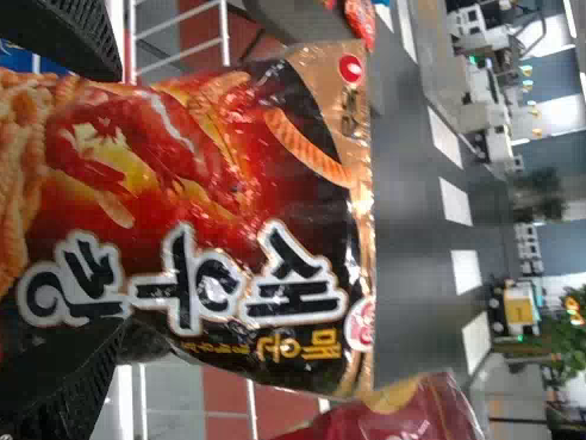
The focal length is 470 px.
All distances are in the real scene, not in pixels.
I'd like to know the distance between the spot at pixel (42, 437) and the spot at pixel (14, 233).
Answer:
12 cm.
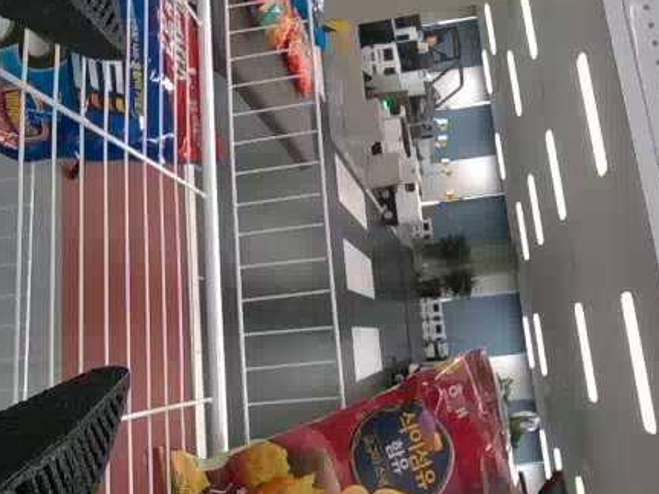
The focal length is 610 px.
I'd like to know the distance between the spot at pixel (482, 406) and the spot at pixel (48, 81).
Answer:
39 cm.
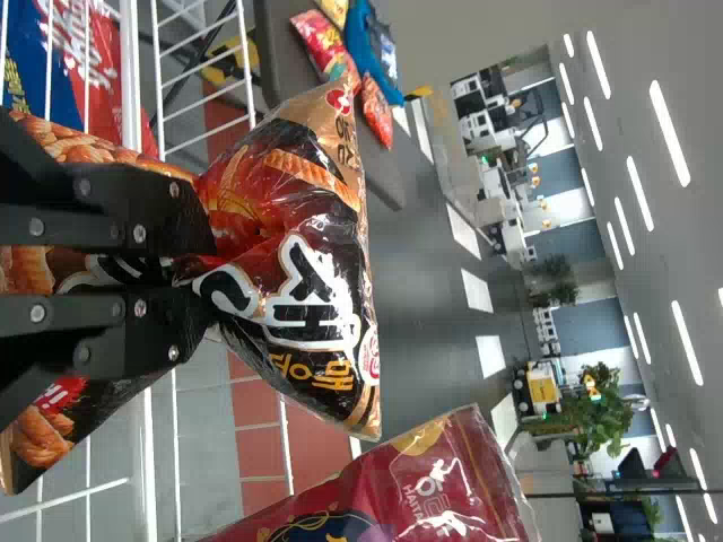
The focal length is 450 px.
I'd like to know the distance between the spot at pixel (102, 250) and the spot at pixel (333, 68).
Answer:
108 cm.
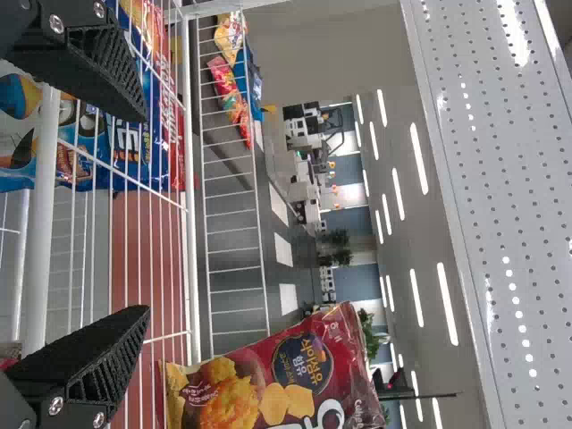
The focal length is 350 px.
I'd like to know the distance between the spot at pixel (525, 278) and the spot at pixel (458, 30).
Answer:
32 cm.
